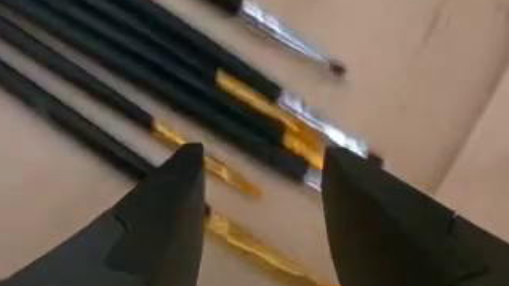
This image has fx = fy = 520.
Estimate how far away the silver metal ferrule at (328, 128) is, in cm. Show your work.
True span: about 3.2 cm
Edge pixels: (281, 97), (369, 155)
Span in the image = sqrt((369 - 281)^2 + (155 - 97)^2) = 105 px
Depth = focal length * true span / span in the image = 520 * 3.2 / 105 = 15.8 cm
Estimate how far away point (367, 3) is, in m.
0.165
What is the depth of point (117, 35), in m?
0.135
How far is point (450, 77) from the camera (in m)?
0.169
